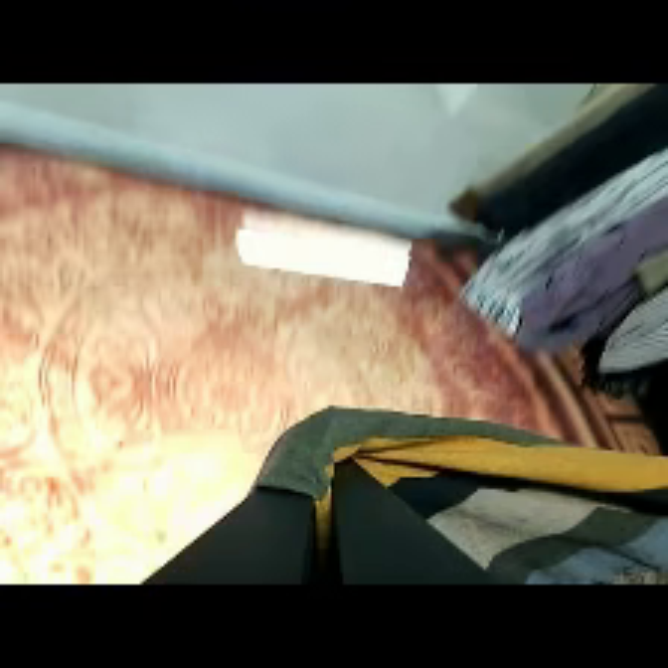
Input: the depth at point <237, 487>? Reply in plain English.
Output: Its depth is about 76.4 centimetres.
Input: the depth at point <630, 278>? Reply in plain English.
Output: Its depth is about 105.7 centimetres.
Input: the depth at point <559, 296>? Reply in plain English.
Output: Its depth is about 108.8 centimetres.
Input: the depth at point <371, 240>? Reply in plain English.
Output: Its depth is about 114.5 centimetres.
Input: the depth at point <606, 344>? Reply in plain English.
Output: Its depth is about 111.7 centimetres.
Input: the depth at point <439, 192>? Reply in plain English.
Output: Its depth is about 138.0 centimetres.
